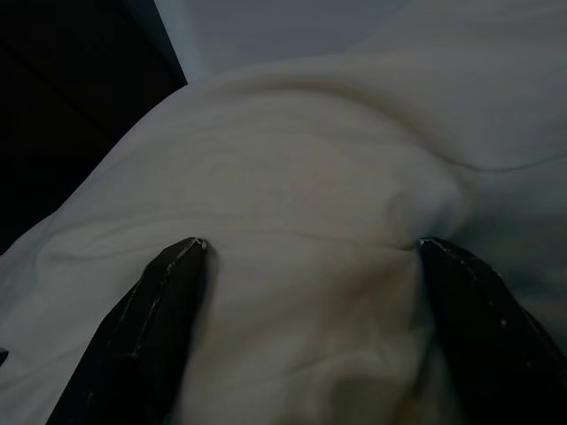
**Find the real distance, not the image one, between the spot at pixel column 224, row 155 and the spot at pixel column 438, row 119. Report lengths in cm. Roughly is fine. Just the number.**
7

**what depth is the spot at pixel column 444, row 398 at
Report lengths in cm. Roughly is fine. Just the number.**
9

**For the log: distance between the spot at pixel column 176, row 336 and the spot at pixel column 444, row 398, in cm? Roughly is fine. Just the number.**
7

**Tell me the distance from the viewpoint to the spot at pixel column 224, row 155. Report lengths in cm. Roughly is fine. Just the number.**
13

**distance from camera to the spot at pixel column 194, row 120, in cm? Roughly is fine. Just the number.**
14

**What's the depth of the spot at pixel column 176, row 336 in this frame, in cm? Roughly is fine. Just the number.**
8

